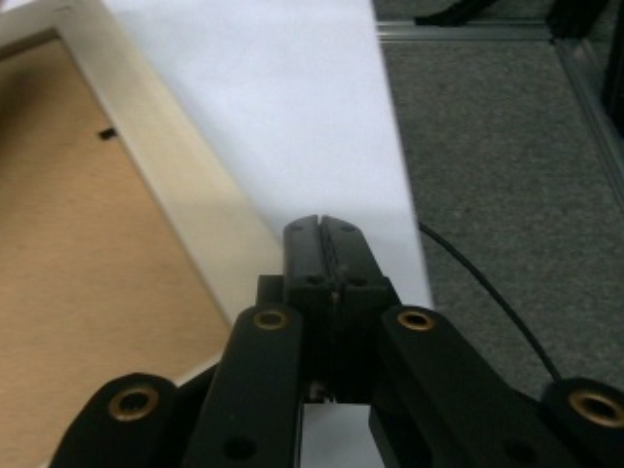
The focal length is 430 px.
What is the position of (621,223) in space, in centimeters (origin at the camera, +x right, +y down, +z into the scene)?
(61.3, -2.1, 89.4)

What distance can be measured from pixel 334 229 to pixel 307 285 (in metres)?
0.025

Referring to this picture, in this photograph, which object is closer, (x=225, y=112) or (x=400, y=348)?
(x=400, y=348)

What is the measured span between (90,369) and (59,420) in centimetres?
1.5

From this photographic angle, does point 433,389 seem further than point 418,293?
No

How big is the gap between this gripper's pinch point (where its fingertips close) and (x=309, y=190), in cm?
4.8

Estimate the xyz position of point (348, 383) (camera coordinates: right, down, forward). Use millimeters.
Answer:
(7, 28, 81)

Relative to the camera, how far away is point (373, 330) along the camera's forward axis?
0.079m

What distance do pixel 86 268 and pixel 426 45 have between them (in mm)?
1177

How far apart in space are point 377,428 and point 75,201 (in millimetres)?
122

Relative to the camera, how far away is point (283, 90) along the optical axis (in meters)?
0.179

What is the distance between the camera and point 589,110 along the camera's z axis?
1.033 metres

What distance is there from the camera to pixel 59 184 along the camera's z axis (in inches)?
5.64

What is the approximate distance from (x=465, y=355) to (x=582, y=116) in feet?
3.837

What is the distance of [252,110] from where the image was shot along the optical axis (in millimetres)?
173

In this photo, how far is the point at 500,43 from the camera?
113.8cm

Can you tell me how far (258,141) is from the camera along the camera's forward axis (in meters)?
0.165

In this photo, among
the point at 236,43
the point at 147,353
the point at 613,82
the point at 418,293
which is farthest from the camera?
the point at 613,82

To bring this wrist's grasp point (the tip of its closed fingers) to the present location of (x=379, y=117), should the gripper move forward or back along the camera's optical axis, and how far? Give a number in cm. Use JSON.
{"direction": "forward", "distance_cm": 6.0}

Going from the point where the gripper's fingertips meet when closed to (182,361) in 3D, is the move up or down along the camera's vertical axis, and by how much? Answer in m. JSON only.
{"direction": "down", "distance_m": 0.024}

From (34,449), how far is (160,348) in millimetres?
42

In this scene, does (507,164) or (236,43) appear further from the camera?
(507,164)

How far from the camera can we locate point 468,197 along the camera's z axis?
2.985 ft

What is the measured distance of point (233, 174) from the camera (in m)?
0.157

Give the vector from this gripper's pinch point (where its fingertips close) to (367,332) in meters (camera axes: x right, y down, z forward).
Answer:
(0.011, 0.012, -0.033)

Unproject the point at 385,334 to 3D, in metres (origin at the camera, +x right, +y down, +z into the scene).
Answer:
(0.012, 0.017, 0.071)

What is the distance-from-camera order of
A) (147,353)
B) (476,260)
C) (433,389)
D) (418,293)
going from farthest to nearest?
(476,260), (418,293), (147,353), (433,389)
